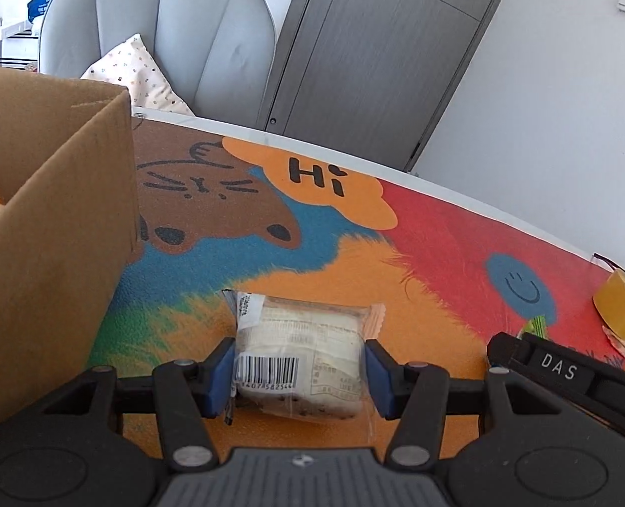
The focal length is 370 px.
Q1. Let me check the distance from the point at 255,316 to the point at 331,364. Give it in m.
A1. Approximately 0.036 meters.

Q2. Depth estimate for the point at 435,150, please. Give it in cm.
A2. Roughly 173.5 centimeters.

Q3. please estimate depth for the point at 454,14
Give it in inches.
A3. 54.0 inches or so.

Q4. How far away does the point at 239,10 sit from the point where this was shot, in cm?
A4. Around 61.8 centimeters.

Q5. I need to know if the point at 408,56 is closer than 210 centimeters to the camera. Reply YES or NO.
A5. YES

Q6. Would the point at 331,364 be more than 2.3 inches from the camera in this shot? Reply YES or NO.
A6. YES

